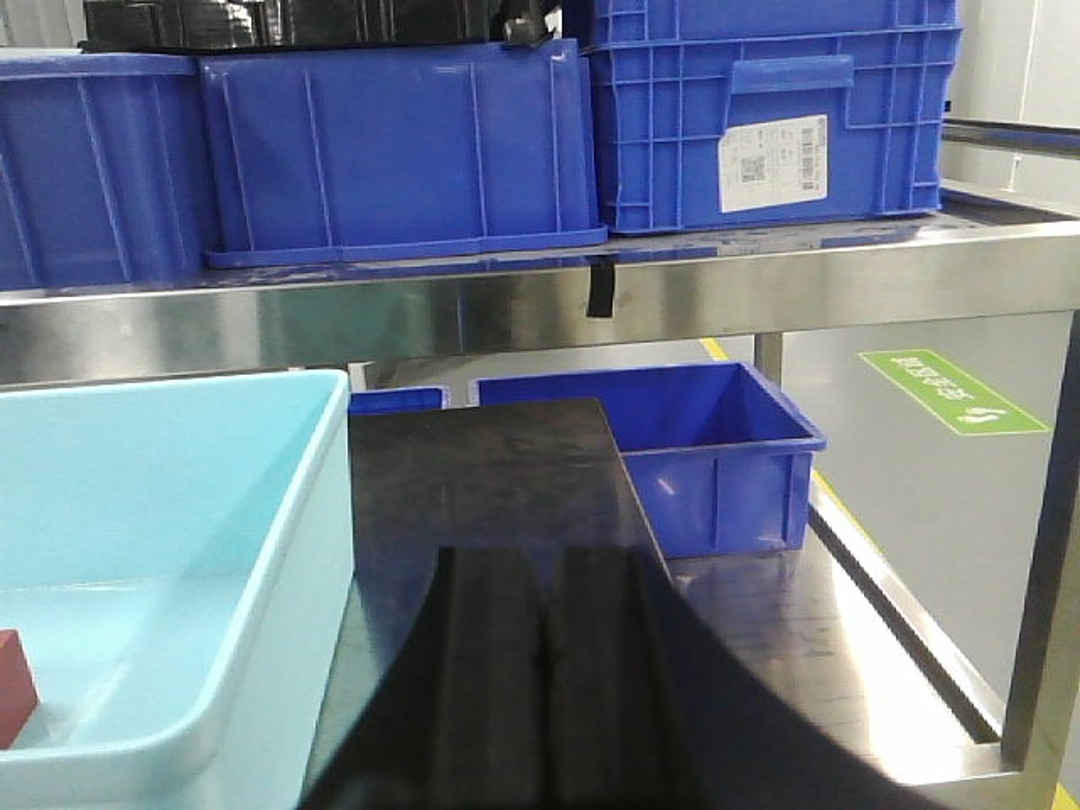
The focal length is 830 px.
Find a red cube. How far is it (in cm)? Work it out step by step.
Position in the image: (14, 687)
Edge pixels: (20, 640), (20, 734)
Size in the image = 734 − 640 = 94 px
Actual size ≈ 3.7 cm
Depth = focal length × actual size / size in the image = 830 × 3.7 / 94 = 32.7 cm
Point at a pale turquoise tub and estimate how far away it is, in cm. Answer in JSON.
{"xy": [169, 490], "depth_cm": 40.4}
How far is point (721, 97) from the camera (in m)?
0.743
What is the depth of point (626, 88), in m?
0.737
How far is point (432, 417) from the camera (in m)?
0.615
